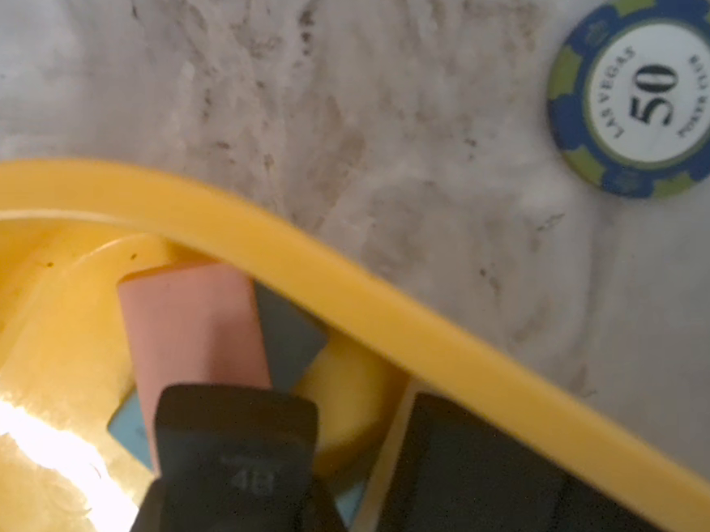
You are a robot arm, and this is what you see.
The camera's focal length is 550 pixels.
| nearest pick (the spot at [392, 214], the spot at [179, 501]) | the spot at [179, 501] |
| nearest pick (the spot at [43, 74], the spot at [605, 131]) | the spot at [43, 74] |
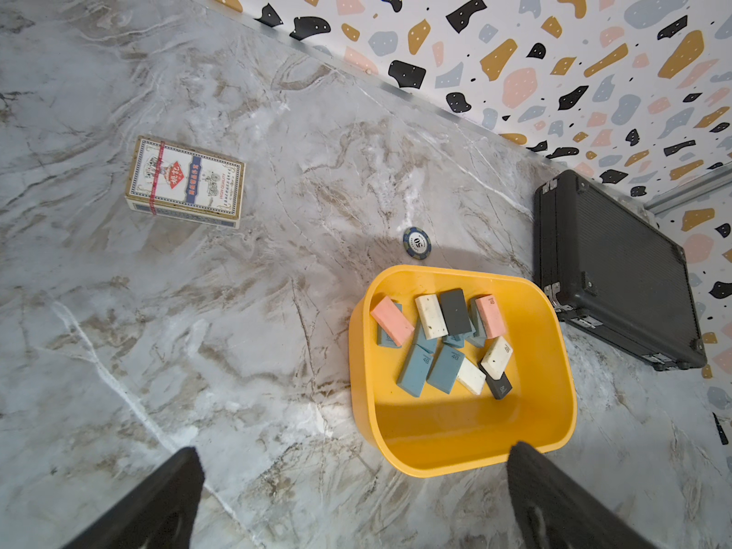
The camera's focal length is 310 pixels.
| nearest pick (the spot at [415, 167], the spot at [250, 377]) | the spot at [250, 377] |
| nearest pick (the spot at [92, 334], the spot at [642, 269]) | the spot at [92, 334] |
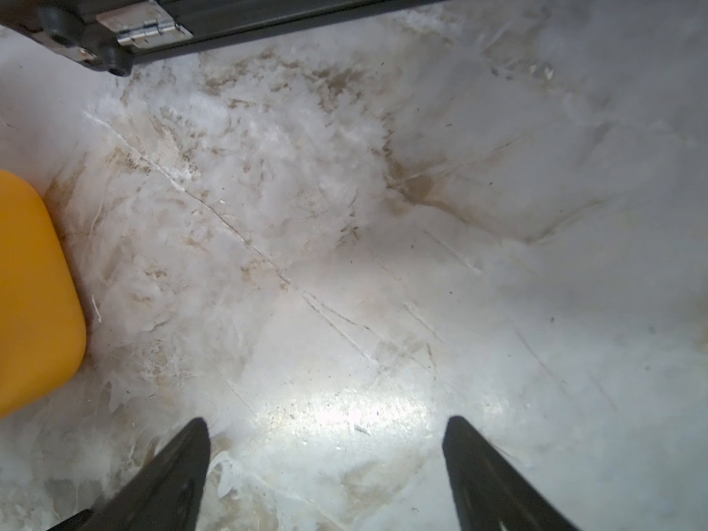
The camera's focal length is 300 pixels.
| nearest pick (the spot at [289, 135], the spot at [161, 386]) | the spot at [289, 135] |
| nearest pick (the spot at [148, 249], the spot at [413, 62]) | the spot at [413, 62] |
